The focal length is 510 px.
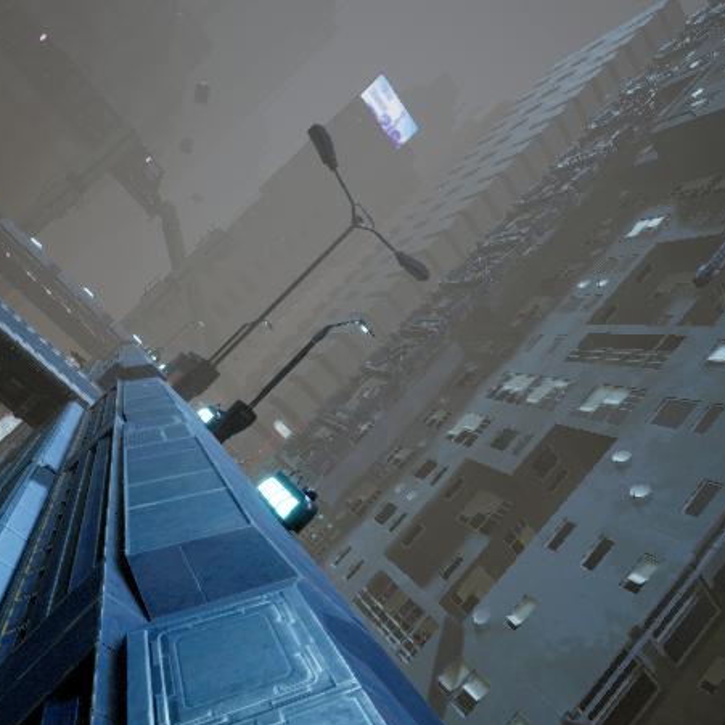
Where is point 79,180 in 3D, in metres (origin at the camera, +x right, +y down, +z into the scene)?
(-30.06, -19.04, 53.66)

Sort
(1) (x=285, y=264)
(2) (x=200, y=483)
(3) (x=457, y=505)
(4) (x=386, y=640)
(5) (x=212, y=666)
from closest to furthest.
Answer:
1. (5) (x=212, y=666)
2. (2) (x=200, y=483)
3. (4) (x=386, y=640)
4. (3) (x=457, y=505)
5. (1) (x=285, y=264)

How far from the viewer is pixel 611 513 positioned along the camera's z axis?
1771 centimetres

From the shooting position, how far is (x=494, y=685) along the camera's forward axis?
50.3 ft

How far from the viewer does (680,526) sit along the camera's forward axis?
16.0 meters

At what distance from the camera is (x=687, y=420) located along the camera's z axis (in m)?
18.9

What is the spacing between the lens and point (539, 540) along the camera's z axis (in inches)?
730

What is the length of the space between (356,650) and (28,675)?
187 cm

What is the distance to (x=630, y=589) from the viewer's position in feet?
50.9

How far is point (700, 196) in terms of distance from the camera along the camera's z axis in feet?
96.7

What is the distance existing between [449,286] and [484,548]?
1874cm

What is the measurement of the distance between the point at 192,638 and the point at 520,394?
25.1m

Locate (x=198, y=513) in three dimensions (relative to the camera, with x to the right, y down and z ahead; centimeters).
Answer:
(-133, 123, 394)

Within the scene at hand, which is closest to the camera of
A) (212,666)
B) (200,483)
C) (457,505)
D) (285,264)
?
(212,666)

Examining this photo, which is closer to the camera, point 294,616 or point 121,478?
point 294,616

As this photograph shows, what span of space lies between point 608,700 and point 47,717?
1704 centimetres

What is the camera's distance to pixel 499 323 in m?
32.6

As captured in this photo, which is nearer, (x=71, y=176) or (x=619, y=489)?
(x=619, y=489)

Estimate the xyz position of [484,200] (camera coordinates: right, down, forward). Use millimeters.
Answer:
(12444, -16670, 57541)

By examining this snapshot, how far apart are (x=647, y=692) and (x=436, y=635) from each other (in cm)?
632

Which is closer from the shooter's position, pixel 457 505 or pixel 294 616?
pixel 294 616

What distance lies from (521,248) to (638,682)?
24209mm

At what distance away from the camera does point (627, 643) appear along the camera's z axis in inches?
563
